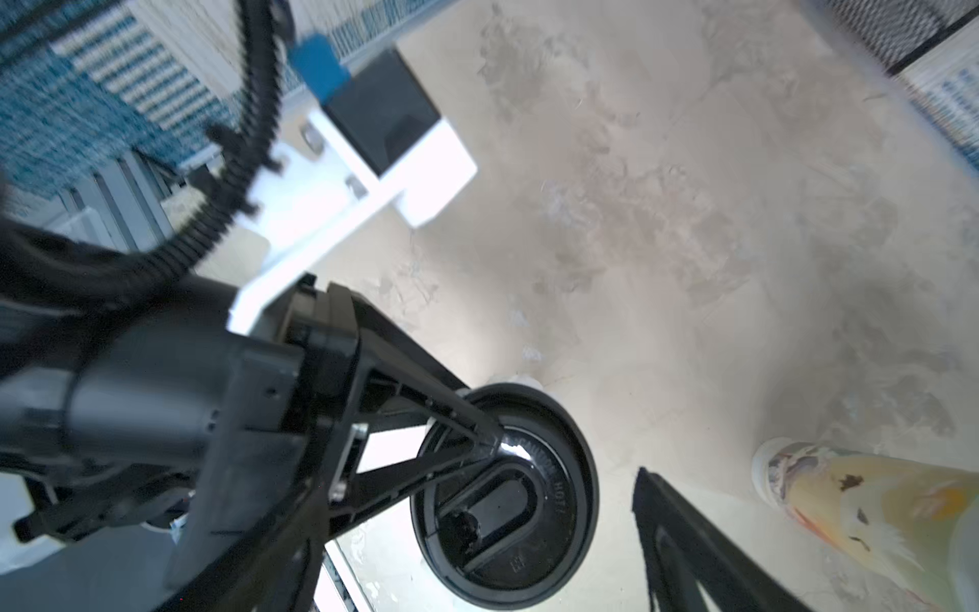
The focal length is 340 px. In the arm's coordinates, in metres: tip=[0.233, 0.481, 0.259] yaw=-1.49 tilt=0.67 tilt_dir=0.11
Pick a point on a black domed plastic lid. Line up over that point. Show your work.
Black domed plastic lid: at (509, 497)
Spot straight below the gripper: (488, 454)
Offset right in the picture ≈ 0.009 m
Offset up in the picture ≈ -0.017 m
Picture right, in the arm's axes = (cos(yaw), sin(yaw)) = (cos(-1.49), sin(-1.49)) = (0.081, -0.997)
Picture up, in the arm's axes = (-sin(yaw), cos(yaw)) = (0.997, 0.081)
Move = offset right * picture right + offset up * picture up = 0.009 * (0.081, -0.997) + (-0.017) * (0.997, 0.081) = (-0.016, -0.010) m
Goal = tip + move = (0.233, 0.481) + (-0.016, -0.010) = (0.217, 0.471) m
Distance to move = sqrt((-0.016)^2 + (-0.010)^2) = 0.019 m
Lined up before the move (within 0.02 m)? 0.019 < 0.02, so yes
